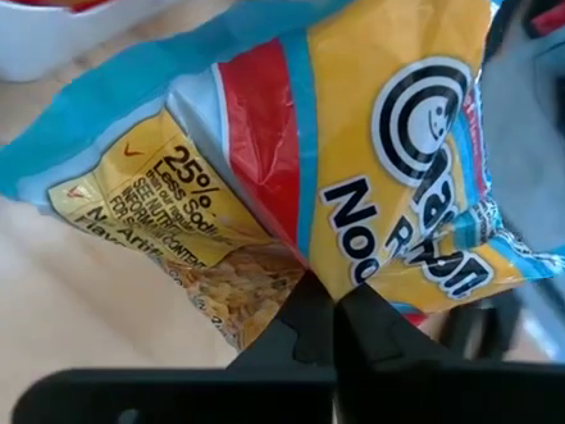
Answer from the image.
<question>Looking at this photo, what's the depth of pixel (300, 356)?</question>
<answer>6.1 cm</answer>
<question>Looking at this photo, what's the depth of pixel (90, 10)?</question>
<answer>20.0 cm</answer>
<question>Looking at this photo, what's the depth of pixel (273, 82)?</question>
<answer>8.0 cm</answer>
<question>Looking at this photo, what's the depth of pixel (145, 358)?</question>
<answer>23.8 cm</answer>
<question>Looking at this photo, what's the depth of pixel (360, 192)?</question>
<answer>8.3 cm</answer>
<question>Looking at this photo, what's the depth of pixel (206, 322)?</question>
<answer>26.4 cm</answer>
